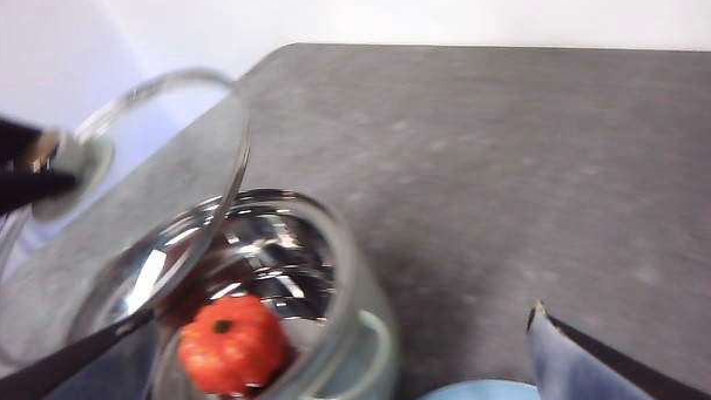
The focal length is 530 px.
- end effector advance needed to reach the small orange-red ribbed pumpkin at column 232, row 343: 22.1 cm
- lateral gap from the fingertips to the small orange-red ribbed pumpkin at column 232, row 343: left by 8.3 cm
